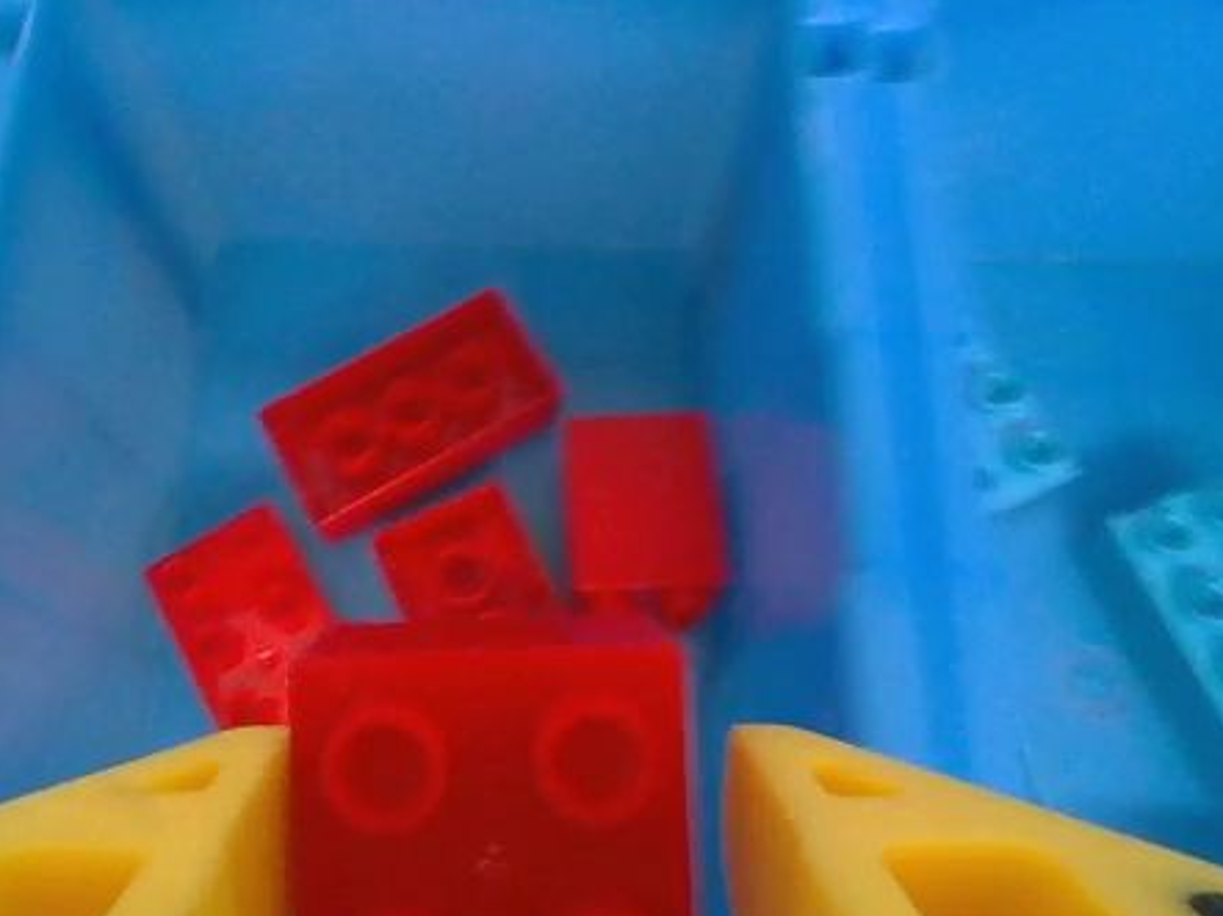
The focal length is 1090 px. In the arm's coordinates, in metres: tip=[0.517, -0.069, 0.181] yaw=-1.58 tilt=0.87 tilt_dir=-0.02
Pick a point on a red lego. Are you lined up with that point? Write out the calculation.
Red lego: pixel (485, 823)
Spot straight below the gripper: (513, 786)
Error right in the picture: about -0.003 m
Error up in the picture: about -0.003 m
Picture right, in the arm's axes = (cos(yaw), sin(yaw)) = (cos(-1.58), sin(-1.58)) = (-0.009, -1.000)
Picture up, in the arm's axes = (-sin(yaw), cos(yaw)) = (1.000, -0.009)
Move = error right * picture right + error up * picture up = -0.003 * (-0.009, -1.000) + (-0.003) * (1.000, -0.009) = (-0.003, 0.003) m
New position = tip + move = (0.517, -0.069) + (-0.003, 0.003) = (0.514, -0.066) m
Distance to move = sqrt((-0.003)^2 + 0.003^2) = 0.004 m
Lined up (within 0.02 m)? 0.004 < 0.02, so yes
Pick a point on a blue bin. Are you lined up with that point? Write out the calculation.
Blue bin: pixel (831, 350)
Spot straight below the gripper: (513, 786)
Error right in the picture: about 0.047 m
Error up in the picture: about 0.064 m
Picture right, in the arm's axes = (cos(yaw), sin(yaw)) = (cos(-1.58), sin(-1.58)) = (-0.009, -1.000)
Picture up, in the arm's axes = (-sin(yaw), cos(yaw)) = (1.000, -0.009)
Move = error right * picture right + error up * picture up = 0.047 * (-0.009, -1.000) + 0.064 * (1.000, -0.009) = (0.064, -0.048) m
New position = tip + move = (0.517, -0.069) + (0.064, -0.048) = (0.581, -0.117) m
Distance to move = sqrt(0.064^2 + (-0.048)^2) = 0.080 m
Lined up (within 0.02 m)? 0.080 >= 0.02, so no
